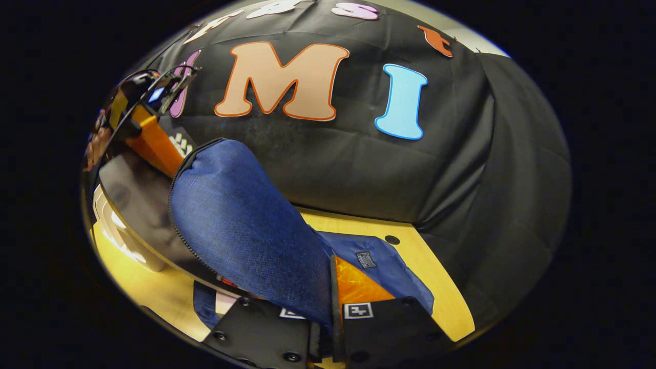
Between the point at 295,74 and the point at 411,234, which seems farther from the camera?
the point at 411,234

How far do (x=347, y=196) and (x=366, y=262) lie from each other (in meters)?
0.290

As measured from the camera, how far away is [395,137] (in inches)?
18.16

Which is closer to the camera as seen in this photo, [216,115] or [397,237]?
[216,115]

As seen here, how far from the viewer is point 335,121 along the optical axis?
438 mm

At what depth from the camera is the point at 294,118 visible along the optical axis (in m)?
0.423

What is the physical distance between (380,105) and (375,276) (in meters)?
0.504

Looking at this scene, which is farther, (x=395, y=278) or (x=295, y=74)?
(x=295, y=74)

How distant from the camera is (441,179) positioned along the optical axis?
52.4cm

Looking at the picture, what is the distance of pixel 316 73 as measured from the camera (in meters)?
0.355

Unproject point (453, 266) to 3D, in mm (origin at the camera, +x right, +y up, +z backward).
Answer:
(652, -457, -577)

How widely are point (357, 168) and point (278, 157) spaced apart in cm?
24.9

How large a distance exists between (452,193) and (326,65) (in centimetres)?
69.9

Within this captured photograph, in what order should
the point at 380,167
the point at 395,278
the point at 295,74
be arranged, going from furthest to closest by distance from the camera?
the point at 380,167, the point at 295,74, the point at 395,278

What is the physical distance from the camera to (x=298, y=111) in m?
0.415

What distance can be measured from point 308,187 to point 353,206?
0.175 m

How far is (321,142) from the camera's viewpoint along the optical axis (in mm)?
464

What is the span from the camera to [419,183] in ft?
1.742

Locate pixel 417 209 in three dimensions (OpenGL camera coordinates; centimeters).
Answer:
(35.7, -9.2, -58.4)

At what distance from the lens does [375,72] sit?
367 millimetres

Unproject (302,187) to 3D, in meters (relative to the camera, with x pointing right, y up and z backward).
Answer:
(-0.087, 0.004, -0.527)

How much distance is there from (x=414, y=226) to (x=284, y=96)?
73.3cm

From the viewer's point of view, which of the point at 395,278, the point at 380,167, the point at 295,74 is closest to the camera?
the point at 395,278
